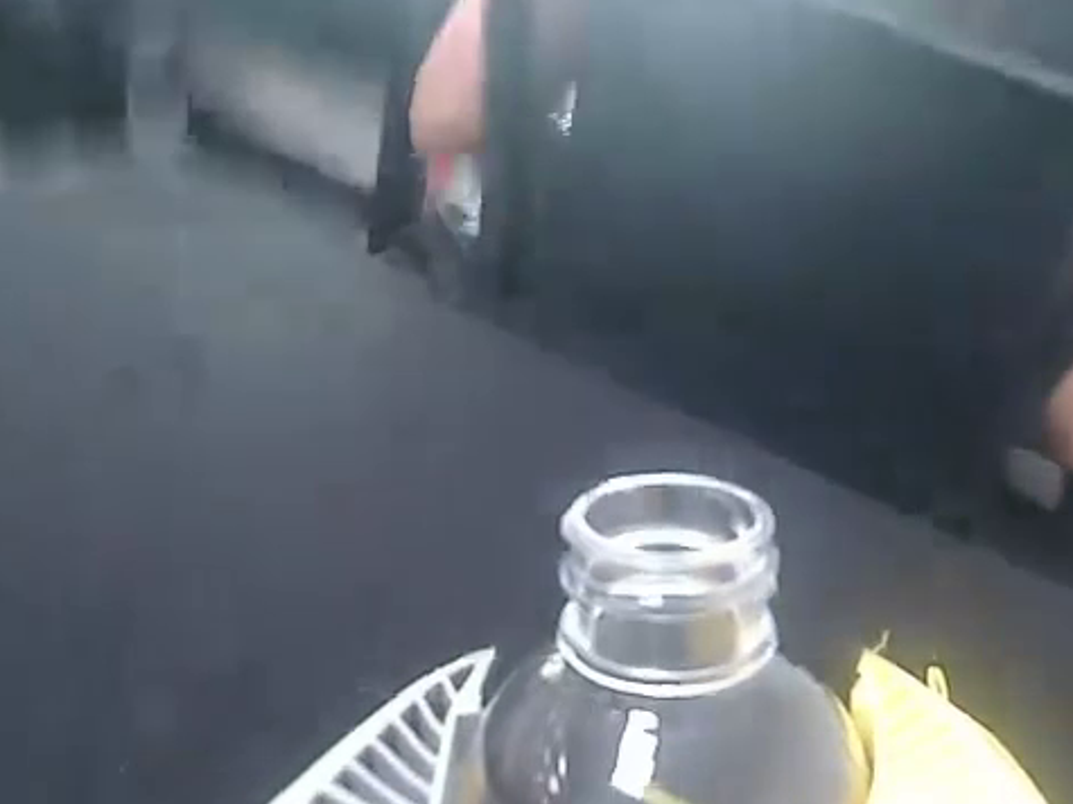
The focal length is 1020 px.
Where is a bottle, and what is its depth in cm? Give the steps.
Pixel: (638, 741)
Opposite edges: (470, 765), (864, 765)
Apparent span = 864 − 470 = 394 px
Physical span ≈ 4.2 cm
Distance from the camera = focal length × physical span ÷ apparent span = 1020 × 4.2 ÷ 394 = 10.9 cm
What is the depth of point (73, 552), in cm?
29.0
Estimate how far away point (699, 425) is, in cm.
46.3
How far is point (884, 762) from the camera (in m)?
0.11
